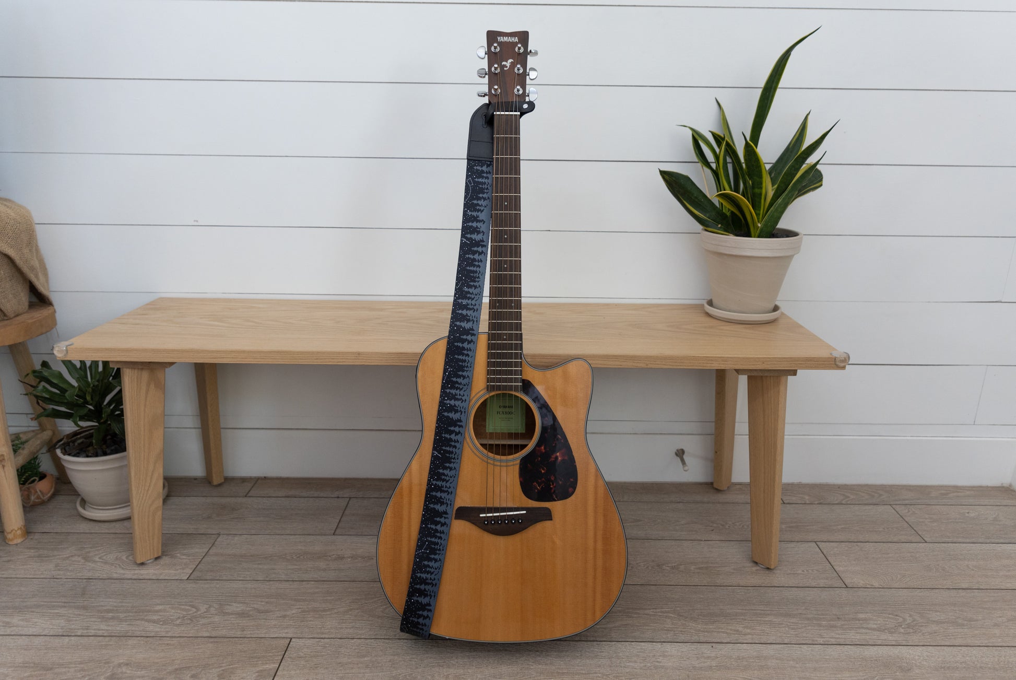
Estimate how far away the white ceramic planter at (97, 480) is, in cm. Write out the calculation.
Opposite edges: (56, 454), (127, 454)
Actual size ≈ 17.9 cm
Size in the image = 127 − 56 = 71 px
Focal length ≈ 690 px
Depth = focal length × actual size ÷ size in the image = 690 × 17.9 ÷ 71 = 174.0 cm
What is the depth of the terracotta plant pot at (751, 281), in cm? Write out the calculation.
Opposite edges: (700, 237), (802, 237)
Actual size ≈ 24.2 cm
Size in the image = 802 − 700 = 102 px
Depth = focal length × actual size ÷ size in the image = 690 × 24.2 ÷ 102 = 163.7 cm
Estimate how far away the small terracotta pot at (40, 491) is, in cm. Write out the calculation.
Opposite edges: (21, 499), (55, 481)
Actual size ≈ 10.4 cm
Size in the image = √((55 − 21)² + (499 − 481)²) = 38 px
Depth = focal length × actual size ÷ size in the image = 690 × 10.4 ÷ 38 = 188.8 cm
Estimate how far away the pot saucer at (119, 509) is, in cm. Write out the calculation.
Opposite edges: (76, 509), (168, 490)
Actual size ≈ 24.3 cm
Size in the image = √((168 − 76)² + (509 − 490)²) = 94 px
Depth = focal length × actual size ÷ size in the image = 690 × 24.3 ÷ 94 = 178.4 cm
